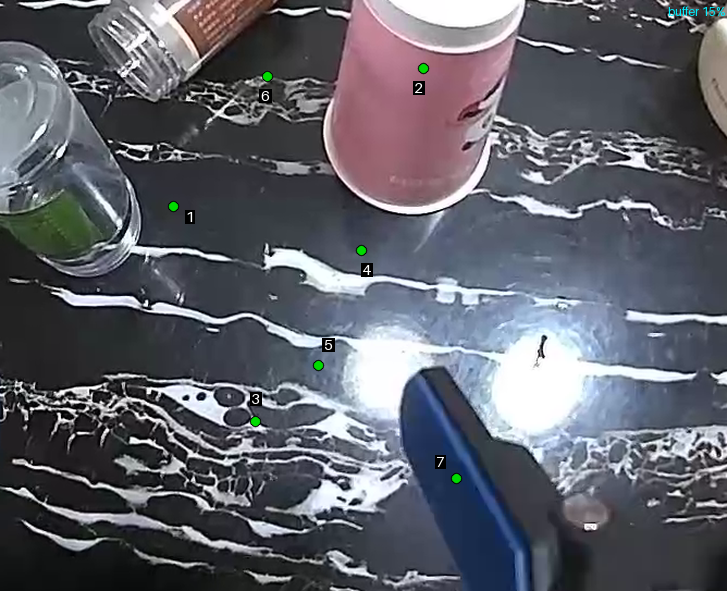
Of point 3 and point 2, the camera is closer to point 2.
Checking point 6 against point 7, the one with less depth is point 7.
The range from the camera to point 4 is 33.2 cm.
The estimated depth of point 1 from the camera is 33.0 cm.
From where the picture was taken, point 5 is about 31.7 cm away.
